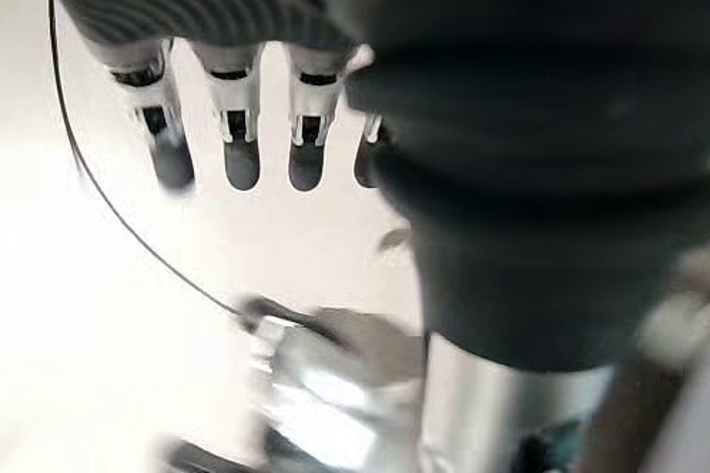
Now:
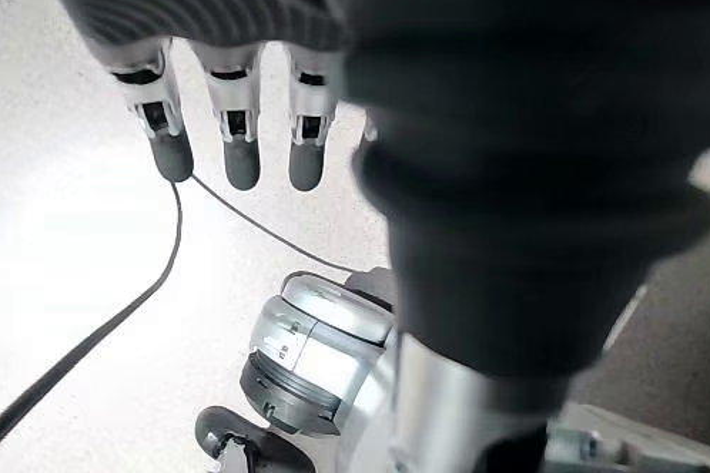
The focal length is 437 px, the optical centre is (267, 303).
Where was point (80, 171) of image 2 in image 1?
[25, 196]
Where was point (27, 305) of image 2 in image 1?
out of view
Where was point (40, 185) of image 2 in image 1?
out of view
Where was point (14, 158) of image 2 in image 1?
out of view
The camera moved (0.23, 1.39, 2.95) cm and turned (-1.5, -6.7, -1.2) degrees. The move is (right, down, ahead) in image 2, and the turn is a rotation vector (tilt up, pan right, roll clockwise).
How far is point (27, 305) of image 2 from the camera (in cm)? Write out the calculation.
Same point in image 1: out of view, so can't triangulate
Depth by eye ≈ 68.5 cm
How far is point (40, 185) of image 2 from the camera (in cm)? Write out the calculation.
Same point in image 1: out of view, so can't triangulate
Depth by eye ≈ 67.0 cm
